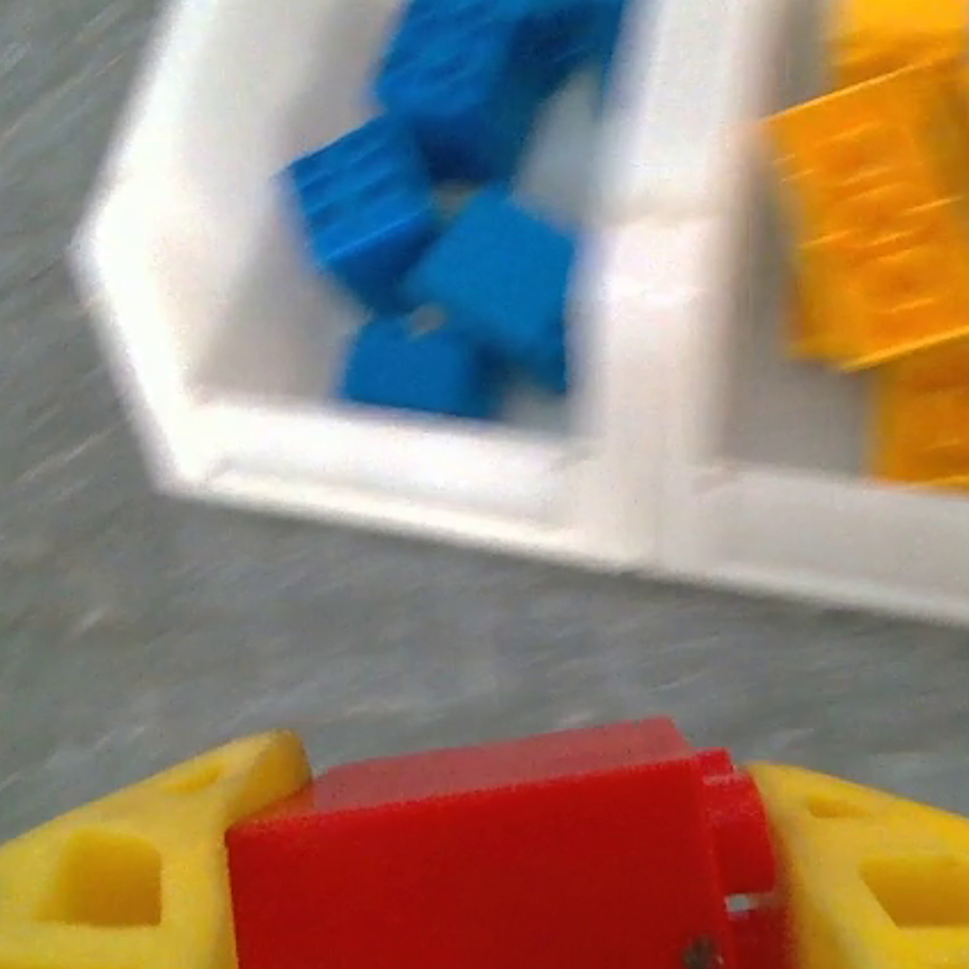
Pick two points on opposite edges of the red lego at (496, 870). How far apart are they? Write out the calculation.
True size ≈ 4.2 cm
Edge pixels: (232, 870), (773, 870)
Size in the image = 773 - 232 = 541 px
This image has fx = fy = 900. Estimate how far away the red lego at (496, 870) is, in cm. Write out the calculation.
Depth = focal length · true size / size in the image = 900 · 4.2 / 541 = 7.0 cm
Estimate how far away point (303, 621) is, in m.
0.24
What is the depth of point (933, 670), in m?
0.20
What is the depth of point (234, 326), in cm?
21.7
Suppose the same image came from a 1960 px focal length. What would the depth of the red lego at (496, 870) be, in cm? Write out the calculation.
Depth = focal length · true size / size in the image = 1960 · 4.2 / 541 = 15.2 cm
